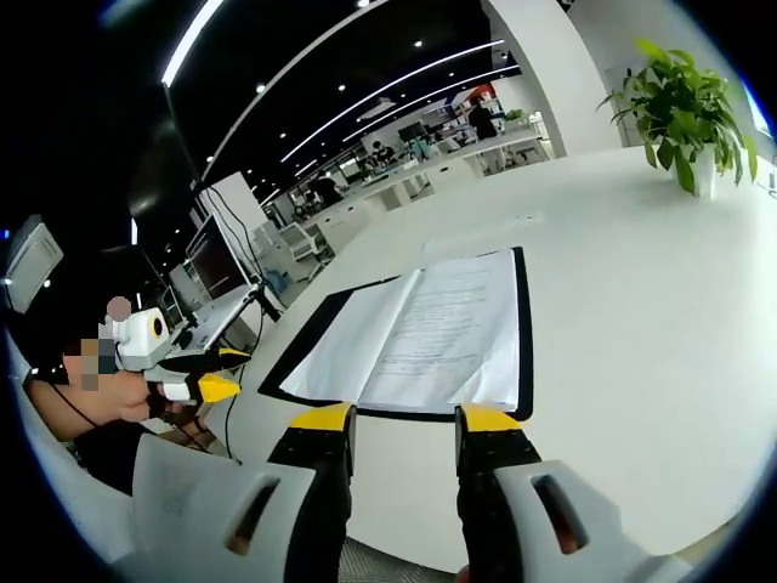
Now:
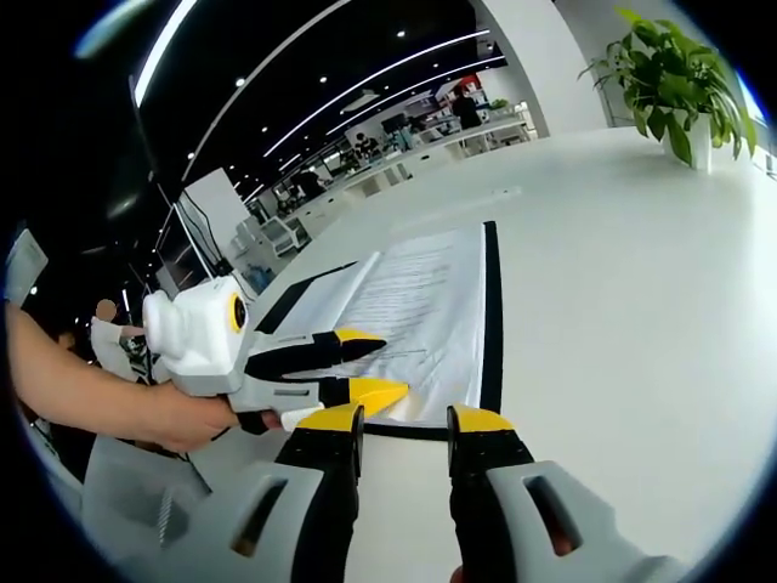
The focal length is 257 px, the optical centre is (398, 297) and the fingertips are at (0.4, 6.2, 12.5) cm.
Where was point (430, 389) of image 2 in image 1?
[477, 389]
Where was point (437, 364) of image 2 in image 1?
[483, 368]
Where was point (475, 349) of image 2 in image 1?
[513, 356]
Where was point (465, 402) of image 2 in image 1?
[506, 402]
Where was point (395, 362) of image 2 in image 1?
[449, 365]
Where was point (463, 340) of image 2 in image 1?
[504, 349]
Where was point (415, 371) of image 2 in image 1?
[467, 372]
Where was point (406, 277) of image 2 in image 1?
[448, 294]
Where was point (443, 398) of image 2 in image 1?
[486, 398]
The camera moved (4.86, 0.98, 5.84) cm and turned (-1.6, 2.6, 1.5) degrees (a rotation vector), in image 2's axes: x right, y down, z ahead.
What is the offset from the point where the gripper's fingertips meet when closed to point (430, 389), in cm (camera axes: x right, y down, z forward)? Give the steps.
Same point in image 1: (477, 389)
Lens distortion: too large to triangulate
Depth by eye ~ 17.9 cm
Right of the camera ~ 2.3 cm
Down from the camera ~ 6.7 cm
From the fingertips = (right, down, depth) - fingertips = (2.3, 6.7, 17.9) - (0.4, 6.2, 12.5) = (1.9, 0.5, 5.4) cm
Between the fingers? no
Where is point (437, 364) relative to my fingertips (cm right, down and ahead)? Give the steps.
Same point in image 1: (483, 368)
Lens distortion: too large to triangulate
Depth by eye ~ 19.3 cm
Right of the camera ~ 3.0 cm
Down from the camera ~ 5.3 cm
From the fingertips = (right, down, depth) - fingertips = (3.0, 5.3, 19.3) - (0.4, 6.2, 12.5) = (2.6, -0.9, 6.8) cm
Between the fingers? no
